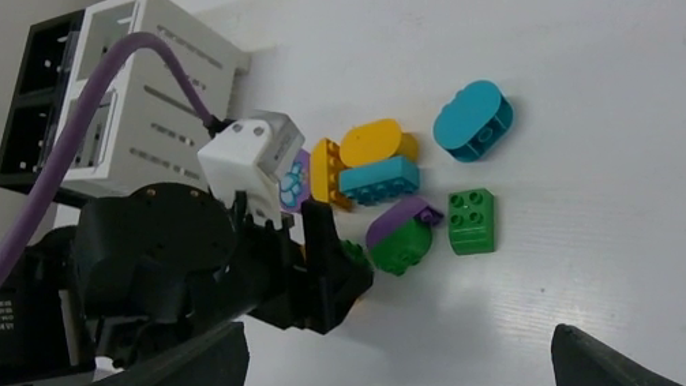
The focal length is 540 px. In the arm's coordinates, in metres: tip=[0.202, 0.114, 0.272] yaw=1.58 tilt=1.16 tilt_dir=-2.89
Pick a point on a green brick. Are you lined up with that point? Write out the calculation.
Green brick: pixel (471, 209)
Spot straight below the gripper: (595, 368)
Offset right in the picture ≈ -0.081 m
Offset up in the picture ≈ 0.122 m
Picture right, in the arm's axes = (cos(yaw), sin(yaw)) = (cos(1.58), sin(1.58)) = (-0.009, 1.000)
Picture up, in the arm's axes = (-sin(yaw), cos(yaw)) = (-1.000, -0.009)
Move = offset right × picture right + offset up × picture up = -0.081 × (-0.009, 1.000) + 0.122 × (-1.000, -0.009) = (-0.121, -0.082) m
Goal = tip + move = (0.202, 0.114) + (-0.121, -0.082) = (0.081, 0.032) m
Distance to move = √((-0.121)² + (-0.082)²) = 0.146 m
Lined up (within 0.02 m)? 0.146 ≥ 0.02, so no
